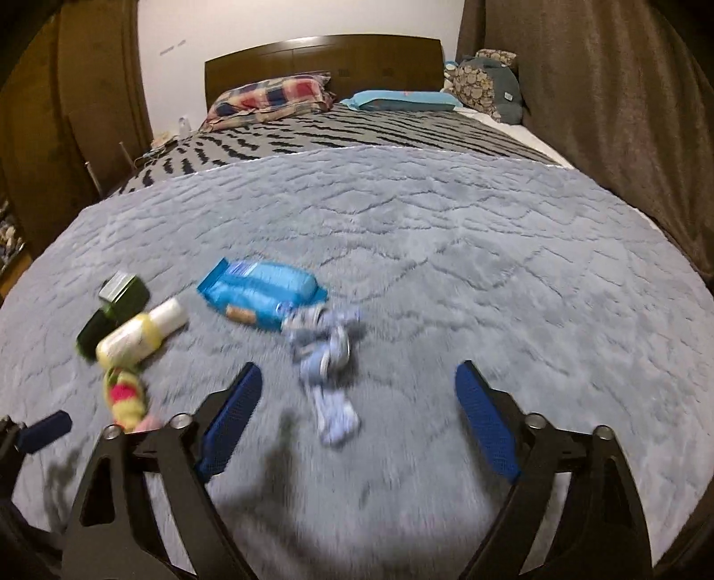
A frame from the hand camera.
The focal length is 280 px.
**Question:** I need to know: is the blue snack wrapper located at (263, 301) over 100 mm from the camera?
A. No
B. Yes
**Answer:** B

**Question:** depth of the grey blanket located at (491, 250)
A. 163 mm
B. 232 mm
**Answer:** B

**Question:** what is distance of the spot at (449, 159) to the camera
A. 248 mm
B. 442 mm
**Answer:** B

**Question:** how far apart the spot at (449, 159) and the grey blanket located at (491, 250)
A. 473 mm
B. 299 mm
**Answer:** B

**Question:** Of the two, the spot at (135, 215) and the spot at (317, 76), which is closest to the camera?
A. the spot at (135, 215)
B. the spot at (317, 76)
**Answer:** A

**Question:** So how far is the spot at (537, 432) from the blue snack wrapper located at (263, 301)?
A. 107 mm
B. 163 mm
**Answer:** B

